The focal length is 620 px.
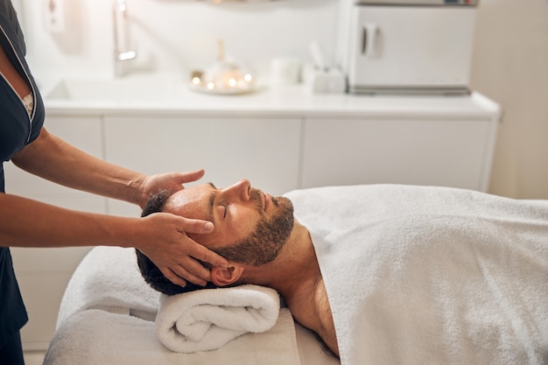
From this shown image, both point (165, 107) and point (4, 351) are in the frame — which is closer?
point (4, 351)

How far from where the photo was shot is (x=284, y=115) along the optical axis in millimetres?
2230

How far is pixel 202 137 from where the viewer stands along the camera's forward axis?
2230 millimetres

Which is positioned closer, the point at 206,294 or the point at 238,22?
the point at 206,294

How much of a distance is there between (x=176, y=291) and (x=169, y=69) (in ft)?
5.47

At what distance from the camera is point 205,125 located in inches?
87.4

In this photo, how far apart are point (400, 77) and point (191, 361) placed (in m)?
1.60

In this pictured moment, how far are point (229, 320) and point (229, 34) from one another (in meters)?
1.75

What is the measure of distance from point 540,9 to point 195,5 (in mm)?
1494

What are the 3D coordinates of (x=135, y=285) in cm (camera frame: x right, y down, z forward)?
(-33, 25, 146)

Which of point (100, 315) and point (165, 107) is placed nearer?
point (100, 315)

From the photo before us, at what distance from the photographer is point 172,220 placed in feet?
3.76

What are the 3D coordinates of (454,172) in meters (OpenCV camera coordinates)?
(0.69, -0.04, 2.35)

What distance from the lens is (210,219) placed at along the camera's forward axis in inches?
50.6

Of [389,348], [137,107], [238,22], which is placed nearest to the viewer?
[389,348]

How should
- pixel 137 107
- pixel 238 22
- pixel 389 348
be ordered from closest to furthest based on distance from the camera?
pixel 389 348 → pixel 137 107 → pixel 238 22

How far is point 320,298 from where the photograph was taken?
130cm

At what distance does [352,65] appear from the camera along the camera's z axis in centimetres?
246

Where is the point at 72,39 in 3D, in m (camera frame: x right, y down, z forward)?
(-0.87, -0.61, 2.64)

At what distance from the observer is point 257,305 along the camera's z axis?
4.02 feet

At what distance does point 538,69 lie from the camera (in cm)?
275

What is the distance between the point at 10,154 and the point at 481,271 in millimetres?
980

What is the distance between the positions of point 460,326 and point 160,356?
1.95 feet
